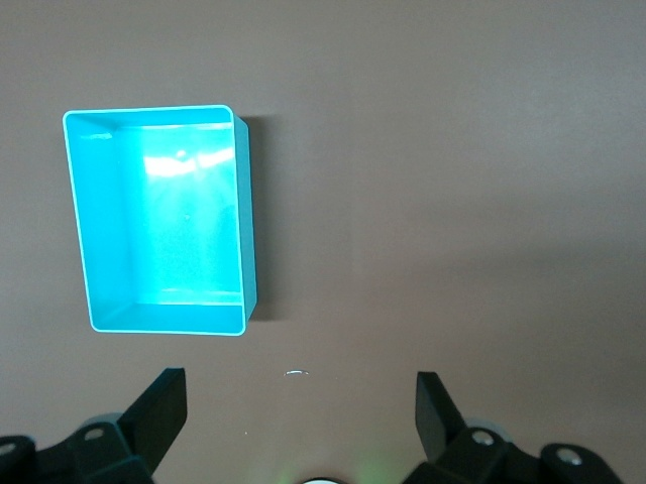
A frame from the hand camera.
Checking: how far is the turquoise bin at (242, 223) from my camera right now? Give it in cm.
57.0cm
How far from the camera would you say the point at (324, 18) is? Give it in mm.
569mm
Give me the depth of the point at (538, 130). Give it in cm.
57.3cm
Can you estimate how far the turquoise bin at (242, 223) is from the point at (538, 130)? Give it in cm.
45.6cm
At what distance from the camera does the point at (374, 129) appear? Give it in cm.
59.2cm
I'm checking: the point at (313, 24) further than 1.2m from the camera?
no
